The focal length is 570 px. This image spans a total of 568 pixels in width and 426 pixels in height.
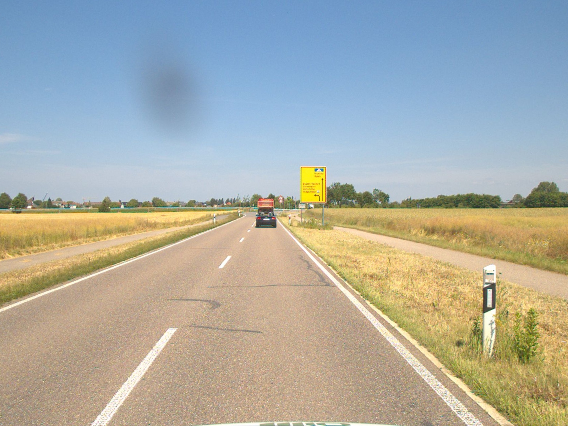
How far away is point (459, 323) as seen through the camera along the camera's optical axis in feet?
25.0

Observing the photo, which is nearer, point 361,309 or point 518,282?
point 361,309

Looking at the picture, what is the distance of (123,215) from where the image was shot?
52936 mm

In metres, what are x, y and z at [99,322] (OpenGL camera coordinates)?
(-2.56, -1.44, -7.90)

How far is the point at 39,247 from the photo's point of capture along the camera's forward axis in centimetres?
2603

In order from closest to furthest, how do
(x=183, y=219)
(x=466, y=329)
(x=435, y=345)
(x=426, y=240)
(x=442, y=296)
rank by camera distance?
(x=435, y=345) → (x=466, y=329) → (x=442, y=296) → (x=426, y=240) → (x=183, y=219)

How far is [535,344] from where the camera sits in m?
6.82

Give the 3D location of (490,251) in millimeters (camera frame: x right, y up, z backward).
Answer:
(8096, -1430, -22651)

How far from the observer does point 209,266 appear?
15.6 metres

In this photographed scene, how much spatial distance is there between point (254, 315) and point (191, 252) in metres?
12.7

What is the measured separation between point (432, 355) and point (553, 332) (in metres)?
2.76

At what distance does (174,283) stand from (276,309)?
372 centimetres

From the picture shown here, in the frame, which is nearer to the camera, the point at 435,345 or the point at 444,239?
the point at 435,345

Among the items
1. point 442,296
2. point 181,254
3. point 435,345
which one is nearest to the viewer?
point 435,345

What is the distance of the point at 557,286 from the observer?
43.8ft

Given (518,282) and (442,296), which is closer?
(442,296)

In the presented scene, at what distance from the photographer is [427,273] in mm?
14714

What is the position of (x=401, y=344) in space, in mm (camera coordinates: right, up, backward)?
(1368, -1451, -6695)

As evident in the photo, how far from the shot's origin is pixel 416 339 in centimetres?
700

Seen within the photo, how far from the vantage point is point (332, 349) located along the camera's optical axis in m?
6.42

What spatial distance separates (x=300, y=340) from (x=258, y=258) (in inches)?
458

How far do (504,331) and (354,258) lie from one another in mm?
12563

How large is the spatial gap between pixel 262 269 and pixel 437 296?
5186 millimetres
